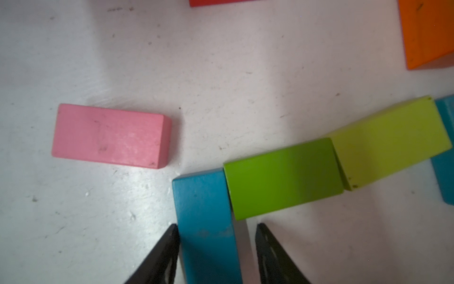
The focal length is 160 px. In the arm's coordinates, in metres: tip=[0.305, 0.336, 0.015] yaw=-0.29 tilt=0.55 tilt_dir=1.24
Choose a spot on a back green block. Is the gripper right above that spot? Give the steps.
Back green block: at (286, 178)
Spot straight below the gripper: (220, 232)
Error right in the image ≈ 0.034 m
Error up in the image ≈ 0.032 m
Image right, in the arm's axes = (cos(yaw), sin(yaw)) = (cos(-0.29), sin(-0.29)) = (0.958, -0.286)
Image up, in the arm's axes = (-sin(yaw), cos(yaw)) = (0.286, 0.958)
Move = error right × image right + error up × image up = 0.034 × (0.958, -0.286) + 0.032 × (0.286, 0.958) = (0.042, 0.021) m
New position = tip + move = (0.305, 0.336) + (0.042, 0.021) = (0.347, 0.357) m
Distance to move = √(0.042² + 0.021²) = 0.047 m
Lined up (within 0.02 m)? 0.047 ≥ 0.02, so no
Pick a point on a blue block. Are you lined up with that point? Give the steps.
Blue block: at (201, 194)
Spot straight below the gripper: (220, 232)
Error right in the image ≈ -0.011 m
Error up in the image ≈ 0.024 m
Image right, in the arm's axes = (cos(yaw), sin(yaw)) = (cos(-0.29), sin(-0.29)) = (0.958, -0.286)
Image up, in the arm's axes = (-sin(yaw), cos(yaw)) = (0.286, 0.958)
Move = error right × image right + error up × image up = -0.011 × (0.958, -0.286) + 0.024 × (0.286, 0.958) = (-0.004, 0.026) m
New position = tip + move = (0.305, 0.336) + (-0.004, 0.026) = (0.301, 0.362) m
Distance to move = √((-0.004)² + 0.026²) = 0.026 m
Lined up (within 0.02 m)? 0.026 ≥ 0.02, so no
